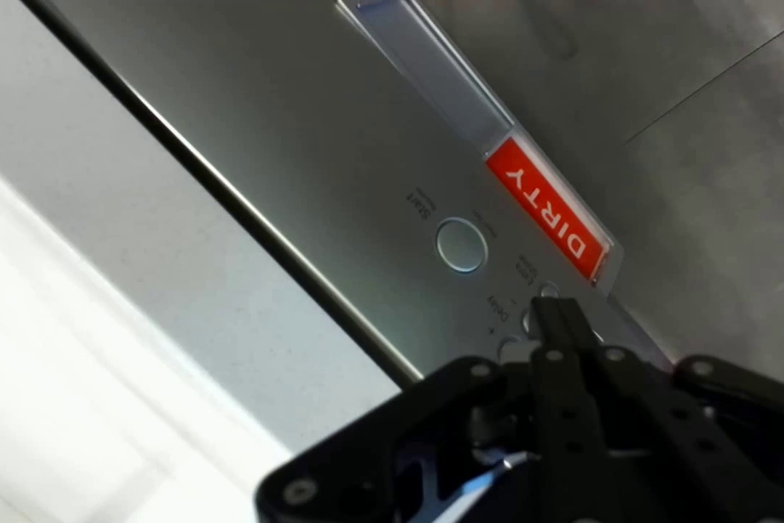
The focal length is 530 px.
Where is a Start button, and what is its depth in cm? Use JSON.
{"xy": [462, 245], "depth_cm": 20.1}
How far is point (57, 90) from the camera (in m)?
0.14
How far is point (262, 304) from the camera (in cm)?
15.3
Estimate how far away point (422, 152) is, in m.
0.21
